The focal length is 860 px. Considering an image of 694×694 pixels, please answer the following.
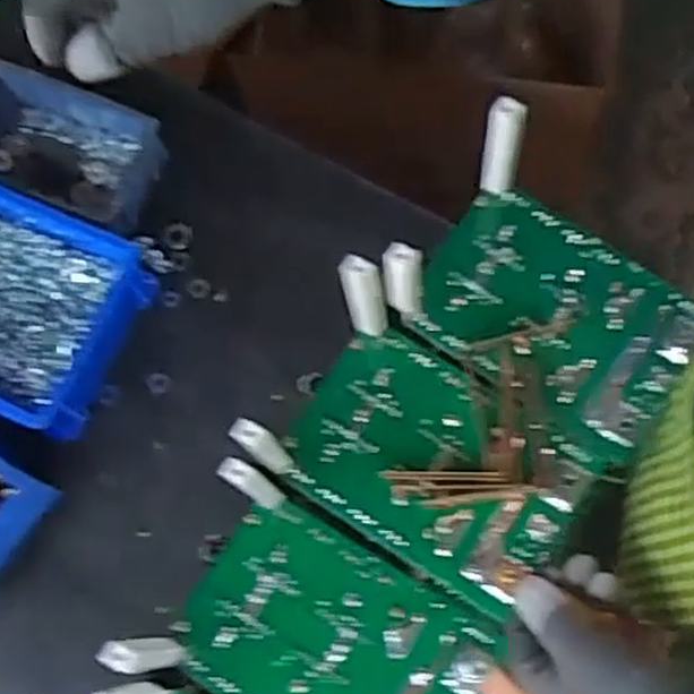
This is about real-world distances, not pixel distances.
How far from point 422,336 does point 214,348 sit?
21.3 centimetres

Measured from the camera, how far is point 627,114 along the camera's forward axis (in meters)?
1.478

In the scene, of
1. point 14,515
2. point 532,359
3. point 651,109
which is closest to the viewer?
point 532,359

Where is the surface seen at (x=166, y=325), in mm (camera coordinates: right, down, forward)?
(-137, -15, 683)

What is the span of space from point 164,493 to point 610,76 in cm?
79.4

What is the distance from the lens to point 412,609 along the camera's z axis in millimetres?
476

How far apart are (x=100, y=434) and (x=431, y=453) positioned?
276 millimetres

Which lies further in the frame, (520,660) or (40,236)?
(40,236)

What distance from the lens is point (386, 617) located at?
47.6 centimetres

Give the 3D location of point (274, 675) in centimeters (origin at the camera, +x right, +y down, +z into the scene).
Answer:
(-4.1, 18.5, 47.3)

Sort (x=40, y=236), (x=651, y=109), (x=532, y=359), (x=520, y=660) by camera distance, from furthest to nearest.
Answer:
(x=651, y=109) → (x=40, y=236) → (x=532, y=359) → (x=520, y=660)

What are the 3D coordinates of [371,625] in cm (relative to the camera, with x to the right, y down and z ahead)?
(1.4, 15.8, 47.6)

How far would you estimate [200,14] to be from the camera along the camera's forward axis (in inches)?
17.62

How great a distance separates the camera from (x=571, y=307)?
520 millimetres

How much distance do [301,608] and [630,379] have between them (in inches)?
9.24

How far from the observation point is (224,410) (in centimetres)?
66.2

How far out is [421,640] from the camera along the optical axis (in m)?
0.469

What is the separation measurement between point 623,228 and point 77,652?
44.65 inches

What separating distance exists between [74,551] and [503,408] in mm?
334

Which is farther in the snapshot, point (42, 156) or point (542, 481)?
point (42, 156)

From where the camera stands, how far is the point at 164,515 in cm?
63.7

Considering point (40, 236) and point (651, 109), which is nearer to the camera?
point (40, 236)

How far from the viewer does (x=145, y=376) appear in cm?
67.1
